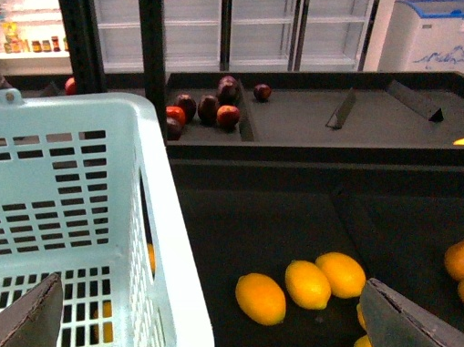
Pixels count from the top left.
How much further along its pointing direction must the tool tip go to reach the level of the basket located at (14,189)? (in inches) 9.7 inches.
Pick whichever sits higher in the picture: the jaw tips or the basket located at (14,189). The basket located at (14,189).
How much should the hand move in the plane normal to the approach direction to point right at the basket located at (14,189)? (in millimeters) 176 millimeters left, then 95 millimeters down.
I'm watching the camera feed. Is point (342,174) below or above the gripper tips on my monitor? Above.
